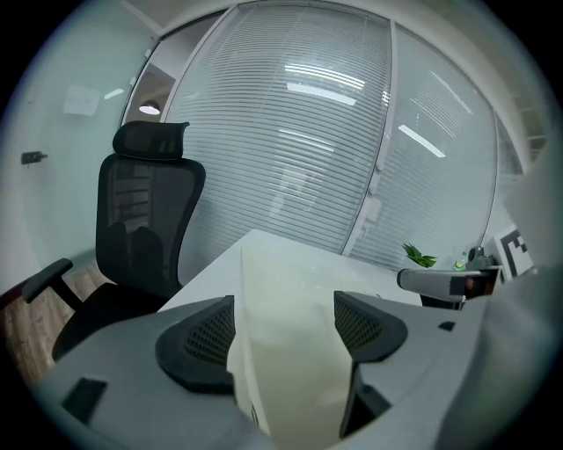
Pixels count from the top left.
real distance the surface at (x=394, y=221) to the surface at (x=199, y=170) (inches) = 30.0
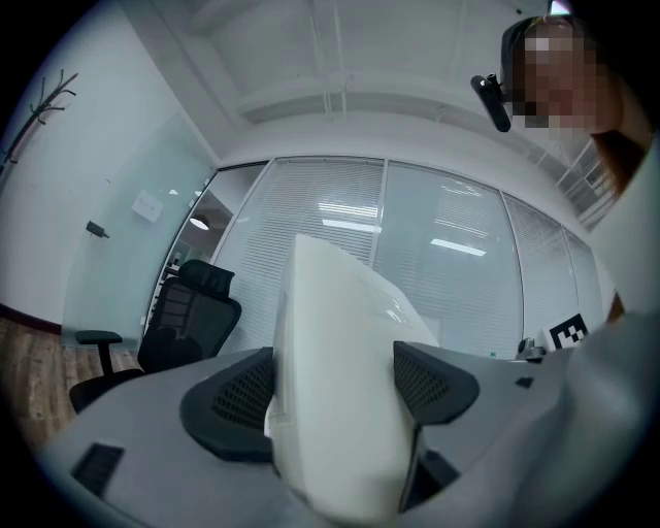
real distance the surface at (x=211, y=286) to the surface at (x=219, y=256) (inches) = 16.1
